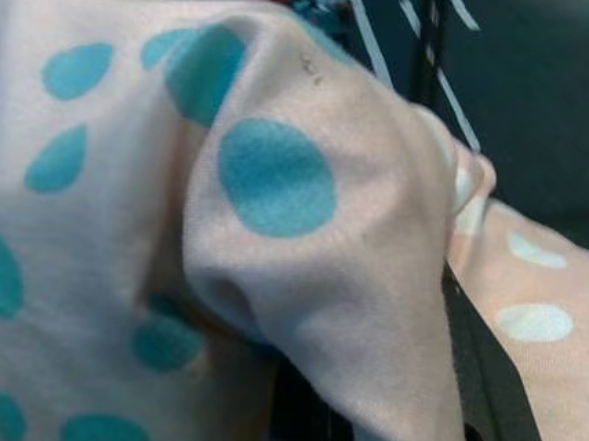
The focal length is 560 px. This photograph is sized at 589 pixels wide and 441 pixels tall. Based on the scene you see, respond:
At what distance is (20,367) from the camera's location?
0.250 feet

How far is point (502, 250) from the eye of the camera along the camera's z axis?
12.8 cm

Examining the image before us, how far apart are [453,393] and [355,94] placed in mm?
36

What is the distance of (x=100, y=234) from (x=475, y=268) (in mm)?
84

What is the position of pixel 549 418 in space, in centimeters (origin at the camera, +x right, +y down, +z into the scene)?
(4.3, 3.3, 9.4)

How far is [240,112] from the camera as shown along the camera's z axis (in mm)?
61

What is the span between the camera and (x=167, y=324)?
0.234 feet

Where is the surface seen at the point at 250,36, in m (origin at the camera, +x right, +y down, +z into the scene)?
(-0.005, -0.021, 0.063)

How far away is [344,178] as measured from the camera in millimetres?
62

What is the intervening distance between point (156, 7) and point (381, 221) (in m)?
0.044

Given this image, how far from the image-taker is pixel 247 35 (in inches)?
2.50

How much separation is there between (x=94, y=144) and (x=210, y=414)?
0.126 ft

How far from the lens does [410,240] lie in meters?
0.063

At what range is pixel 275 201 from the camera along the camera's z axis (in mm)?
61

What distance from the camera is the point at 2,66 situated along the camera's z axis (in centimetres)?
8.0

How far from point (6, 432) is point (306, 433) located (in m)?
0.046

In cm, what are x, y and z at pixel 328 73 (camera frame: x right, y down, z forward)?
(0.4, -1.7, 6.5)
